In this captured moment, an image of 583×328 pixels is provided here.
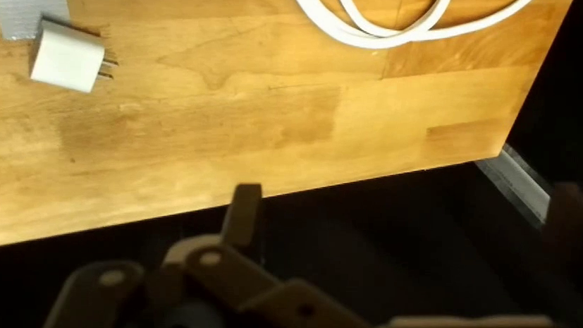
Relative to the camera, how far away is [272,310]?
8.6 cm

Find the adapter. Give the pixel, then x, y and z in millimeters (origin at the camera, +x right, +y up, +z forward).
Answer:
(68,57), at (-164, 78, 395)

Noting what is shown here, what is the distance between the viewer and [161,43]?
43.8 centimetres

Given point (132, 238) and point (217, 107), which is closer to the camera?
point (217, 107)

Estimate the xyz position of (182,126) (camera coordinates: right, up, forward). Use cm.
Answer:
(-10.2, 3.5, 49.6)

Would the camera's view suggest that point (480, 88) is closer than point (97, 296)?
No

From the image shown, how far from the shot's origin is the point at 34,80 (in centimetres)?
40.2

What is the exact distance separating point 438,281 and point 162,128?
0.379 m

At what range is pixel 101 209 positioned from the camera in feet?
1.723

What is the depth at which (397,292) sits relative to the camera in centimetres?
60.9

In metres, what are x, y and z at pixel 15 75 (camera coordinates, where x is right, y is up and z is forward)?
(-0.212, 0.068, 0.415)

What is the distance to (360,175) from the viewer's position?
2.058 feet

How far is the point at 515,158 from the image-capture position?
2.404 feet

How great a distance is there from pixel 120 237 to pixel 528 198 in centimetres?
53.7

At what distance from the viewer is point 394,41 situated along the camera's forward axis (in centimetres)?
50.1

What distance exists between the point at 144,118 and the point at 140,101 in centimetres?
1.8

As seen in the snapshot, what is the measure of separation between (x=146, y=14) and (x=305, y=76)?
0.516 feet

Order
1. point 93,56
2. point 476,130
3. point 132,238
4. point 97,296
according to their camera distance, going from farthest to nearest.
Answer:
point 476,130 > point 132,238 > point 93,56 > point 97,296
